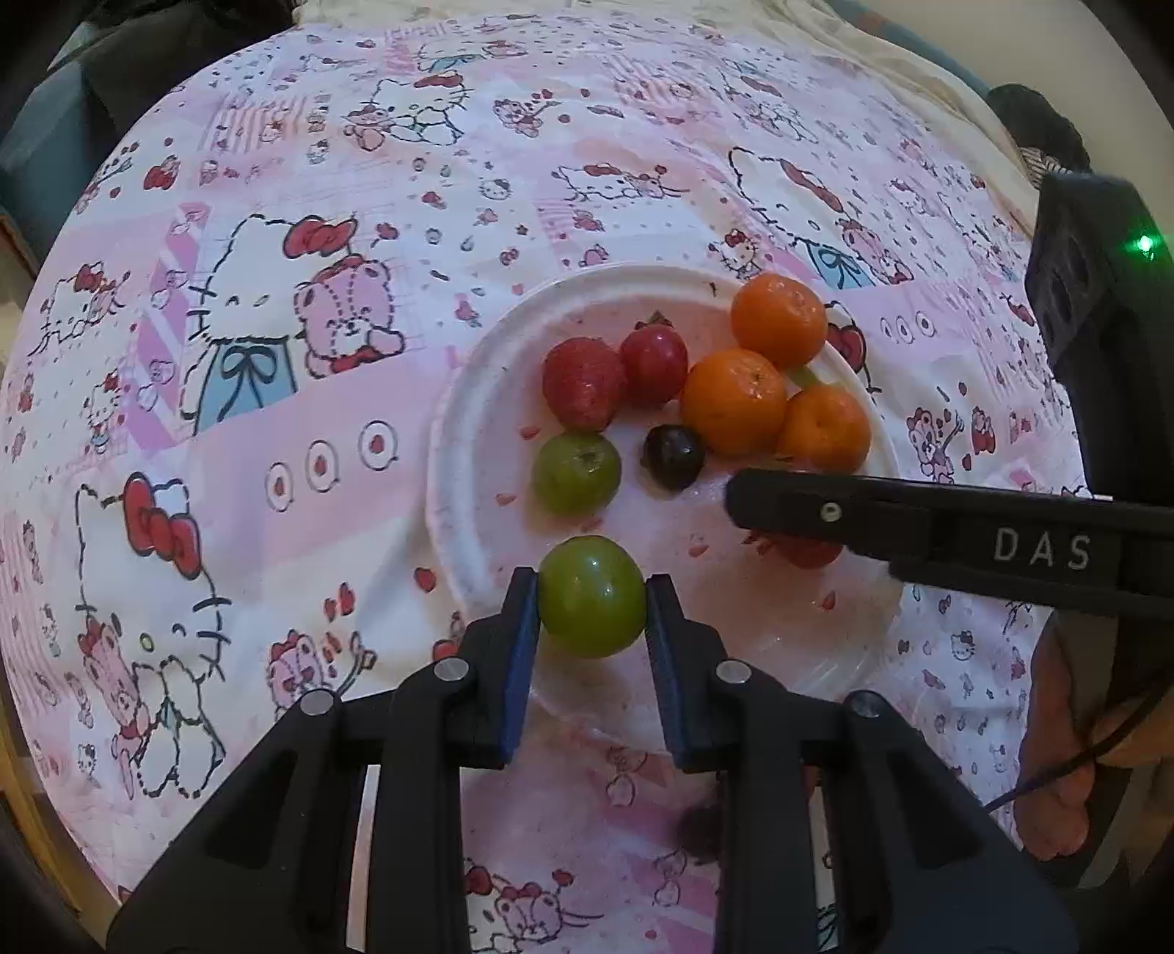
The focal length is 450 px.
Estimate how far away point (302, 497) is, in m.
0.139
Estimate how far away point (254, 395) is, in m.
0.140
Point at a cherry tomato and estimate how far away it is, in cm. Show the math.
Pixel: (654, 364)
Edges: (650, 323), (659, 409)
Size in the image = √((659 - 650)² + (409 - 323)²) = 86 px
True size ≈ 3.5 cm
Depth = focal length · true size / size in the image = 450 · 3.5 / 86 = 18.3 cm
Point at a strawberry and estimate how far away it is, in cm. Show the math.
Pixel: (584, 382)
Edges: (541, 384), (625, 384)
Size in the image = 625 - 541 = 84 px
True size ≈ 3.0 cm
Depth = focal length · true size / size in the image = 450 · 3.0 / 84 = 16.1 cm
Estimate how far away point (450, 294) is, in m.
0.174
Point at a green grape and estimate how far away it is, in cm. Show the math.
Pixel: (577, 474)
Edges: (532, 472), (620, 477)
Size in the image = √((620 - 532)² + (477 - 472)²) = 88 px
True size ≈ 3.0 cm
Depth = focal length · true size / size in the image = 450 · 3.0 / 88 = 15.3 cm
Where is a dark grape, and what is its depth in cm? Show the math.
Pixel: (673, 456)
Edges: (658, 484), (687, 426)
Size in the image = √((687 - 658)² + (484 - 426)²) = 65 px
True size ≈ 2.5 cm
Depth = focal length · true size / size in the image = 450 · 2.5 / 65 = 17.3 cm
